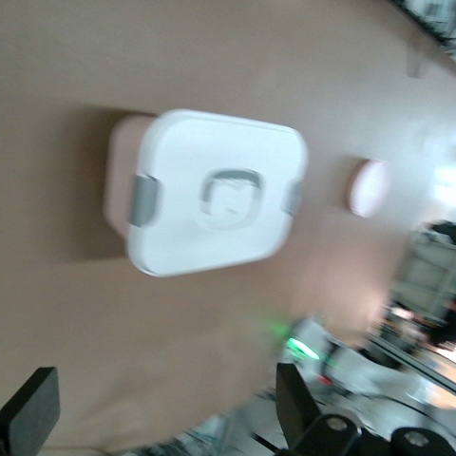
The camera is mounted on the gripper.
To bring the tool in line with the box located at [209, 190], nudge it right.
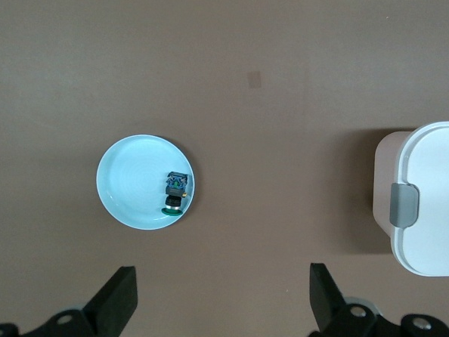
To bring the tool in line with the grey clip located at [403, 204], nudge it right.
